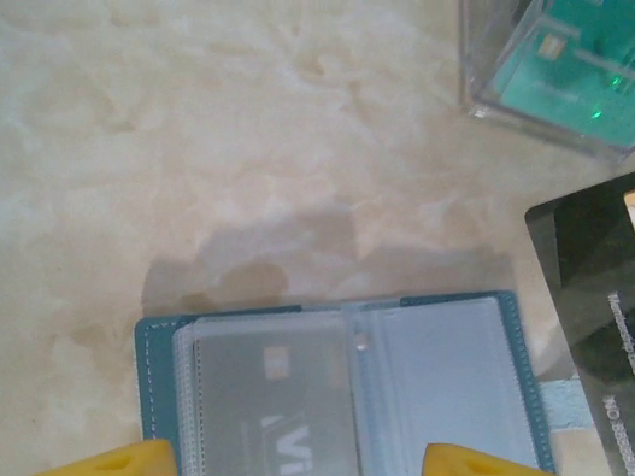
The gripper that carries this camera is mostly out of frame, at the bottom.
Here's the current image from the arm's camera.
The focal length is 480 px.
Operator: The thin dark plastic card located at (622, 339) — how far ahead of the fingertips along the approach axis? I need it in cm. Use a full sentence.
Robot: Looking down the gripper's axis, the fingertips are behind the thin dark plastic card located at (622, 339) by 3.5 cm.
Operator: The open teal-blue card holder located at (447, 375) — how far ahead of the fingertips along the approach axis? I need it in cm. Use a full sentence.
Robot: Looking down the gripper's axis, the fingertips are behind the open teal-blue card holder located at (447, 375) by 8.2 cm.
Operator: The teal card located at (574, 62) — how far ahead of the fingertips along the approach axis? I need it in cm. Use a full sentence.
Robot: Looking down the gripper's axis, the fingertips are behind the teal card located at (574, 62) by 17.3 cm.
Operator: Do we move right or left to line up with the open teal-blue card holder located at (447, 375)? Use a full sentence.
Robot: To grasp the open teal-blue card holder located at (447, 375), the jaws have to slide right.
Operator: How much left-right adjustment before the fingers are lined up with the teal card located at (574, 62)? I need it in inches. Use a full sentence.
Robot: Relative to the jaws, the side-to-side position of the teal card located at (574, 62) is 5.0 in to the right.
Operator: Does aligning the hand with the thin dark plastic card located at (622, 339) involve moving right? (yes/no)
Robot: yes
